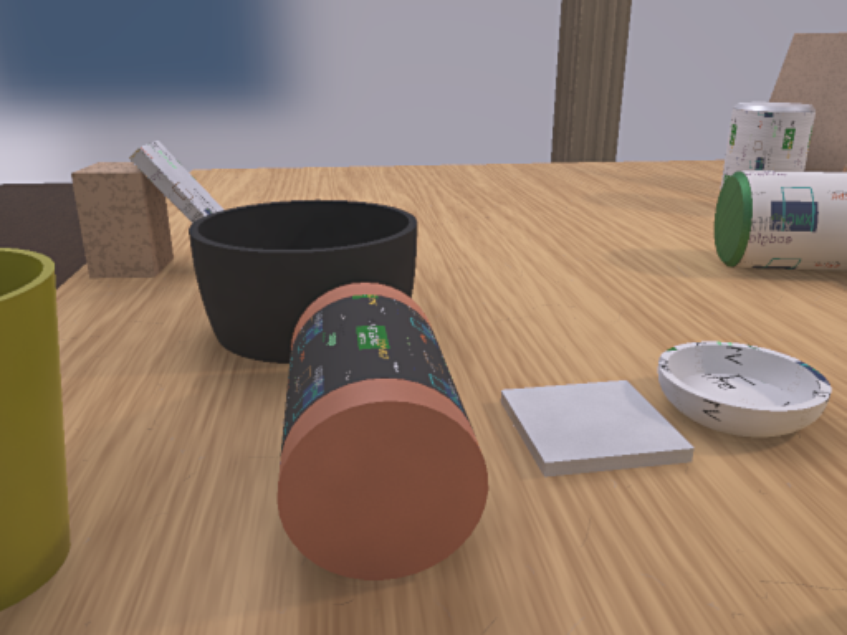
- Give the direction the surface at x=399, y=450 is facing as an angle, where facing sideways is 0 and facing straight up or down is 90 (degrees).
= 0
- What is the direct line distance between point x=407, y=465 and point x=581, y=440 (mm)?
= 109
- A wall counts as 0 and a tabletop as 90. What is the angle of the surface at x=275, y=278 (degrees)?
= 2
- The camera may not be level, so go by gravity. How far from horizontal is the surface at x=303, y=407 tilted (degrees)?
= 48
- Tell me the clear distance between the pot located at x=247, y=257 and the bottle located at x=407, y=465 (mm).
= 6
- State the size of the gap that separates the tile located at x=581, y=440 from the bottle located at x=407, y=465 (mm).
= 38
